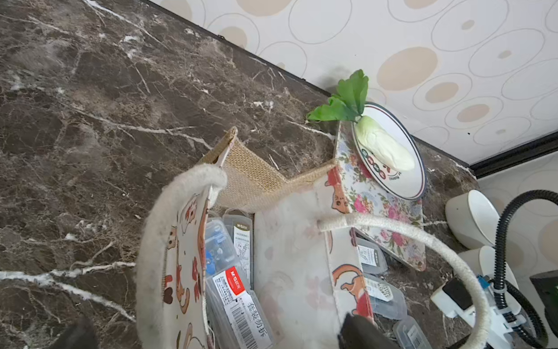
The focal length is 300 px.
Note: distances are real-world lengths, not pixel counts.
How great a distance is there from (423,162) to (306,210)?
0.524 metres

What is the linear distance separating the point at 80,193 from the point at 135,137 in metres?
0.093

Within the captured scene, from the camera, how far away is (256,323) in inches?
11.36

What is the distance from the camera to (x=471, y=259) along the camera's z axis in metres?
0.634

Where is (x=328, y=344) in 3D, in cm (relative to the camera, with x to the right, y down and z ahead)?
(4.0, 14.0, 28.4)

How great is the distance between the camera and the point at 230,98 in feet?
1.529

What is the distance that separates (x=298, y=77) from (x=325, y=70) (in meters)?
0.059

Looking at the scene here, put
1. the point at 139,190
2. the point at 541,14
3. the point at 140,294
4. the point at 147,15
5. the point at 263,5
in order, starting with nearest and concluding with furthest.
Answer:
1. the point at 140,294
2. the point at 139,190
3. the point at 147,15
4. the point at 263,5
5. the point at 541,14

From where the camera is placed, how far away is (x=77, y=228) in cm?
26.9

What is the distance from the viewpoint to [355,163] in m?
0.588

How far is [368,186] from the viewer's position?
585 mm

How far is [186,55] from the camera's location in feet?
1.452

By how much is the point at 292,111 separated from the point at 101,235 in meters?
0.374

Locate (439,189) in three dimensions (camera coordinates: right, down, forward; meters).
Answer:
(0.340, 0.030, 0.749)

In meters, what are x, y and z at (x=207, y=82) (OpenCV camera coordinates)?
(-0.113, -0.134, 0.449)

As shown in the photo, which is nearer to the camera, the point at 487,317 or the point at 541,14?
the point at 487,317

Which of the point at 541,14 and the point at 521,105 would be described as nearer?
the point at 541,14

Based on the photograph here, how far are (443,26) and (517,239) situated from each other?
55.9cm

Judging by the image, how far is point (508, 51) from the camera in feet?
2.095

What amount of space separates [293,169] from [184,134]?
18.6 centimetres

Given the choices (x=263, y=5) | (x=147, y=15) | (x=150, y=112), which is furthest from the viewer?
(x=263, y=5)

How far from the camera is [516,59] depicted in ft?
2.152

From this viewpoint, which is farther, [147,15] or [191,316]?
[147,15]
